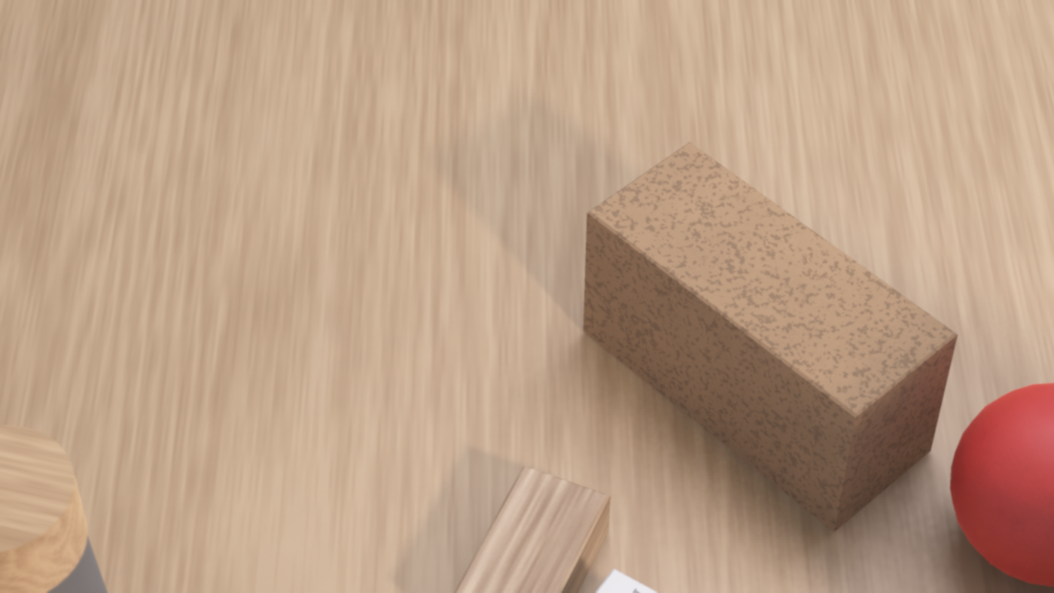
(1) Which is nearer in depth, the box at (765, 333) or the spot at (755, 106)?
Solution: The box at (765, 333).
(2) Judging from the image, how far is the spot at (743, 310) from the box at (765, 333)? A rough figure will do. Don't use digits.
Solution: One centimetre.
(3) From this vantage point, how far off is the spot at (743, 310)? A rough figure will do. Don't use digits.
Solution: Sixty-seven centimetres.
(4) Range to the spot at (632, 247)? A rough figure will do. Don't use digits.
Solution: Sixty-nine centimetres.
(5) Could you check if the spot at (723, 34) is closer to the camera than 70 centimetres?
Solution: No.
